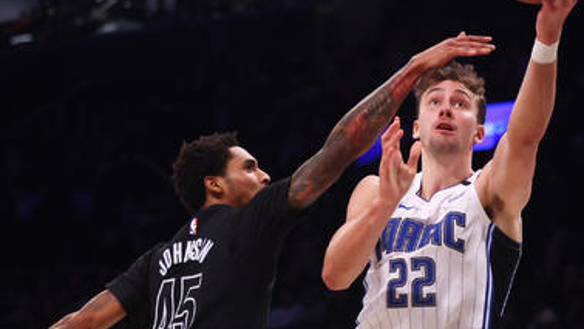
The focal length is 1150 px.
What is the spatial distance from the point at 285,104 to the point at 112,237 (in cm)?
354

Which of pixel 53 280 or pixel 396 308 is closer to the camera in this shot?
pixel 396 308

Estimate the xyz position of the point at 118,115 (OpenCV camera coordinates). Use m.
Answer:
(-3.24, -0.92, 21.69)

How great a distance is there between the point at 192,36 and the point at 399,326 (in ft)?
63.2

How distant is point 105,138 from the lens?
2059 centimetres

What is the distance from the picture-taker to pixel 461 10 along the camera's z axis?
20221 mm

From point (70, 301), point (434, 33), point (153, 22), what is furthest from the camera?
point (153, 22)

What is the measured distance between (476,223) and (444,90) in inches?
21.6

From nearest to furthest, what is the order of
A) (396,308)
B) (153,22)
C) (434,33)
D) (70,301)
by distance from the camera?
(396,308) < (70,301) < (434,33) < (153,22)

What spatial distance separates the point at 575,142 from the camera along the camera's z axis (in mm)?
14469

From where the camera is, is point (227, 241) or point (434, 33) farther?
point (434, 33)

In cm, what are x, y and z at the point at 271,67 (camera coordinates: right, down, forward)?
(-38, -178, 2108)

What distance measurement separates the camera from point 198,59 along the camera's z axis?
22784mm

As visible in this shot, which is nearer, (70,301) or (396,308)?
(396,308)

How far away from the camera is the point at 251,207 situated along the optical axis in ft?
13.3

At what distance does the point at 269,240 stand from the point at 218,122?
15305 mm

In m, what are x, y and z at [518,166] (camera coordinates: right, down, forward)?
(0.78, 0.00, 3.91)

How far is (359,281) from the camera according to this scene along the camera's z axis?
1287cm

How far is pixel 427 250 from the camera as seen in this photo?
403 centimetres

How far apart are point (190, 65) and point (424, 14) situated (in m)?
5.11

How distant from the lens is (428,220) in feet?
13.5

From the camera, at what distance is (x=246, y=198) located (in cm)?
436

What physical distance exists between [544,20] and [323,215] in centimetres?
1194
